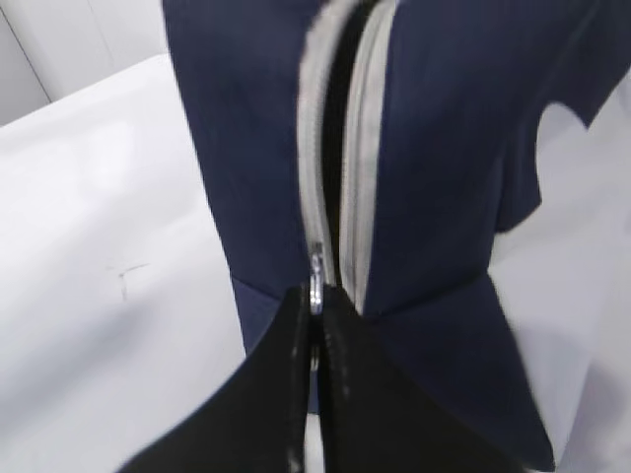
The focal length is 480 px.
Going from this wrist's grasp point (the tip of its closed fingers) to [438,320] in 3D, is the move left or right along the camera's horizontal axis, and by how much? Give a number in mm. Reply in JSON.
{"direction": "right", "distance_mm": 42}

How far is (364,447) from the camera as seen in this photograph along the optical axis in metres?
0.060

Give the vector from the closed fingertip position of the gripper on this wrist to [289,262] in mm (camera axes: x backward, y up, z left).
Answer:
(-30, 12, 8)

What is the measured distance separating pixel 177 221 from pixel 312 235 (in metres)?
0.279

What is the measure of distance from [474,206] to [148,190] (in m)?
0.361

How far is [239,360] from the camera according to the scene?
272 millimetres

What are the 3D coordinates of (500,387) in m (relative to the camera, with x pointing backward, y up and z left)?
(-0.173, -0.060, -0.065)

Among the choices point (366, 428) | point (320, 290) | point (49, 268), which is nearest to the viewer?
point (366, 428)

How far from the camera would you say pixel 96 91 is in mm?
700

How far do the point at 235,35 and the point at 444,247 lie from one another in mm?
84

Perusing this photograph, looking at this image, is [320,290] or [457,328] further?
[457,328]

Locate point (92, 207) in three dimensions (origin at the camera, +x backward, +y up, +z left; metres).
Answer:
(-0.431, 0.010, 0.200)

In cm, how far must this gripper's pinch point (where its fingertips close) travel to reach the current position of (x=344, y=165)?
4.0

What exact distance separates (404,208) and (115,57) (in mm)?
914

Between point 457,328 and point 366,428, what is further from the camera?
point 457,328

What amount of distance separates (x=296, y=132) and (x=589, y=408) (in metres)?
0.187

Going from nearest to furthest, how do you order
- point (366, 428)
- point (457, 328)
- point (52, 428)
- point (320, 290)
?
point (366, 428), point (320, 290), point (457, 328), point (52, 428)

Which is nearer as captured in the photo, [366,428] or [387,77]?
[366,428]

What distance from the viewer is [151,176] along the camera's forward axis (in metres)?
0.460

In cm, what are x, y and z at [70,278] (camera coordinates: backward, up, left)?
(-35.7, -4.4, 18.1)

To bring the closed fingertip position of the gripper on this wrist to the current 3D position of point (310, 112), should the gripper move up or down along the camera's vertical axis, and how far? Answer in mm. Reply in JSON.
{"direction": "up", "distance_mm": 52}

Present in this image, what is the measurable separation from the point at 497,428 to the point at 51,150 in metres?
0.543

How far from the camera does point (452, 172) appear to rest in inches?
5.05

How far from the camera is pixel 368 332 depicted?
9.4 cm

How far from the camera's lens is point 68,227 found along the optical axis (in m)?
0.412

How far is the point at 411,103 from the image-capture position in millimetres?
116

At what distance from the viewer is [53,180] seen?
1.596 feet
